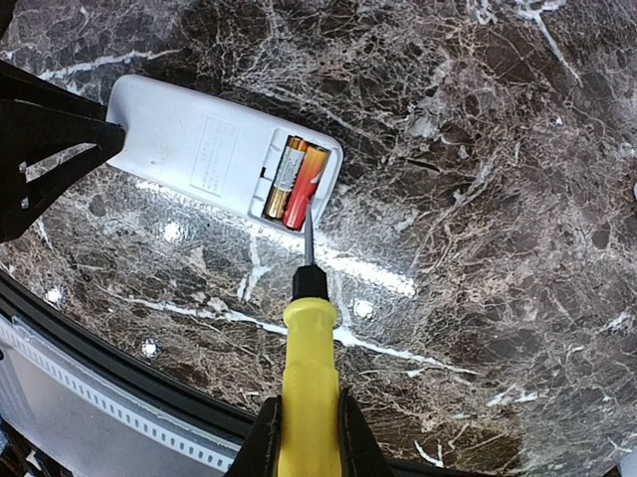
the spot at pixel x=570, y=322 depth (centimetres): 18
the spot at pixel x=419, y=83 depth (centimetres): 15
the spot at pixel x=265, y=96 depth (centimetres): 16
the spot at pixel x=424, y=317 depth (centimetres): 20
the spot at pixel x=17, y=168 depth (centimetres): 10
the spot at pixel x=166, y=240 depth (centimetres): 21
